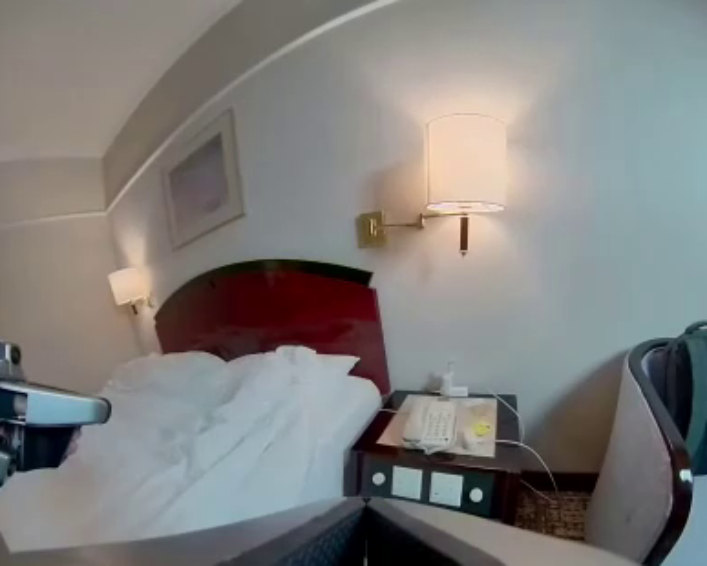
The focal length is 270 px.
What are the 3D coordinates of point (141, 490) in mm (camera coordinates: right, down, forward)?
(-542, 472, 456)

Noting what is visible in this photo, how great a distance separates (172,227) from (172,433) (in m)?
1.522

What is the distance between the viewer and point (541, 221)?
2.815 ft

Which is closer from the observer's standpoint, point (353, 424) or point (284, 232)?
point (353, 424)

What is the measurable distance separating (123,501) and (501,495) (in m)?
0.973

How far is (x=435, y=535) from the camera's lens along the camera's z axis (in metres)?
0.055

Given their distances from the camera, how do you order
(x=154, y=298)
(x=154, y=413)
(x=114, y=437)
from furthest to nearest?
(x=154, y=298)
(x=154, y=413)
(x=114, y=437)

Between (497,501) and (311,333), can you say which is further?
(311,333)

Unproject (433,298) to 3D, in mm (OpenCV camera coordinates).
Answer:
(309, 53, 1050)

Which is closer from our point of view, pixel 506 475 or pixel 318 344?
pixel 506 475

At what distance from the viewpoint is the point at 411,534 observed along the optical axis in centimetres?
5.7

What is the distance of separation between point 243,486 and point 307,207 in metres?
1.107

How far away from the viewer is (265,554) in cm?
4.5

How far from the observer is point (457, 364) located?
40.27 inches

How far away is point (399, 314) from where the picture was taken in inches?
44.08

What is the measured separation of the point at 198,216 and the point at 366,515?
6.229ft

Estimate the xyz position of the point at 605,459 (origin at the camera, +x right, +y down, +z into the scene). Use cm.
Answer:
(90.8, 55.8, 62.6)

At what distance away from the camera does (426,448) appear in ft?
2.184

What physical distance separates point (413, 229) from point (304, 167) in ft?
1.897

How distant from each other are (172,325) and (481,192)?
219.6 centimetres

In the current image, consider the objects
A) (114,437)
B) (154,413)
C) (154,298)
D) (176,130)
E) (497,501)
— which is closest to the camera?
(497,501)

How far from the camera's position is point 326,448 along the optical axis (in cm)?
70.8

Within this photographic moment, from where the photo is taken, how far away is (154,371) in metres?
1.349
